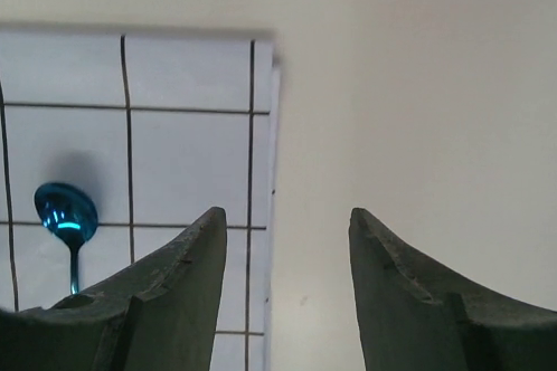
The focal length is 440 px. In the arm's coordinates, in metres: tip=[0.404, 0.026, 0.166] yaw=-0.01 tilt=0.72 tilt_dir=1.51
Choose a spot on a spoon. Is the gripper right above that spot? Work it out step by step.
Spoon: at (66, 209)
Going straight down, the gripper lands at: (275, 149)
Error right in the picture: about -0.134 m
Error up in the picture: about -0.034 m
Picture right, in the arm's axes = (cos(yaw), sin(yaw)) = (cos(-0.01), sin(-0.01)) = (1.000, -0.010)
Picture up, in the arm's axes = (-sin(yaw), cos(yaw)) = (0.010, 1.000)
Move = error right * picture right + error up * picture up = -0.134 * (1.000, -0.010) + (-0.034) * (0.010, 1.000) = (-0.134, -0.033) m
Target = tip + move = (0.404, 0.026) + (-0.134, -0.033) = (0.270, -0.007) m
Length of the move = sqrt((-0.134)^2 + (-0.033)^2) = 0.138 m
Lined up (within 0.02 m)? 0.138 >= 0.02, so no
